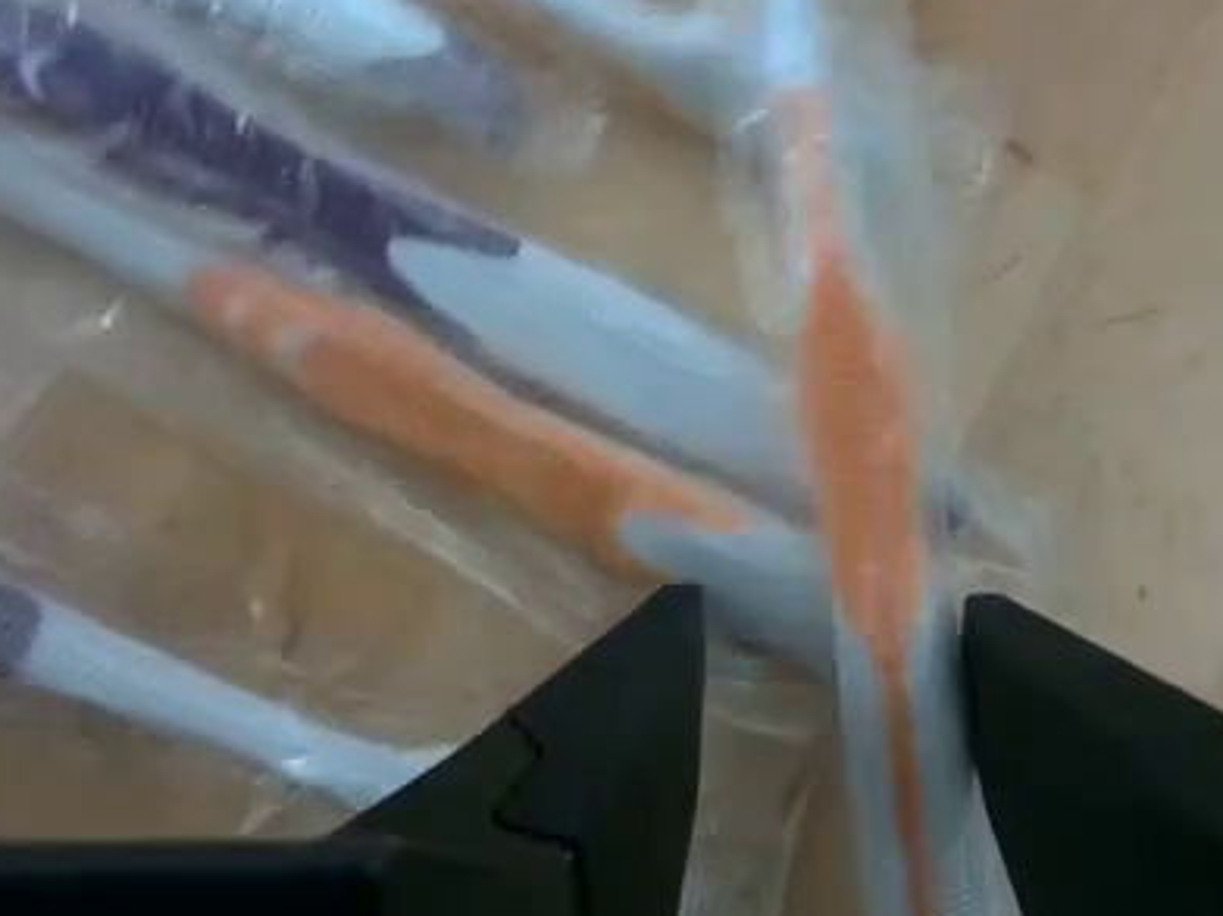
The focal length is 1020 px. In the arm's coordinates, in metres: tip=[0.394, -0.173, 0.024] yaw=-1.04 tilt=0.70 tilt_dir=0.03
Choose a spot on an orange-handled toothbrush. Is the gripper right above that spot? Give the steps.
Orange-handled toothbrush: pixel (861, 464)
Going straight down, the gripper lands at: (834, 632)
Gap right in the image ≈ 0.003 m
Gap up in the image ≈ 0.018 m
Image right, in the arm's axes = (cos(yaw), sin(yaw)) = (cos(-1.04), sin(-1.04)) = (0.506, -0.862)
Image up, in the arm's axes = (-sin(yaw), cos(yaw)) = (0.862, 0.506)
Move = gap right * image right + gap up * image up = 0.003 * (0.506, -0.862) + 0.018 * (0.862, 0.506) = (0.017, 0.007) m
Target = tip + move = (0.394, -0.173) + (0.017, 0.007) = (0.411, -0.166) m
Distance to move = sqrt(0.017^2 + 0.007^2) = 0.018 m
Lined up (within 0.02 m)? 0.018 < 0.02, so yes
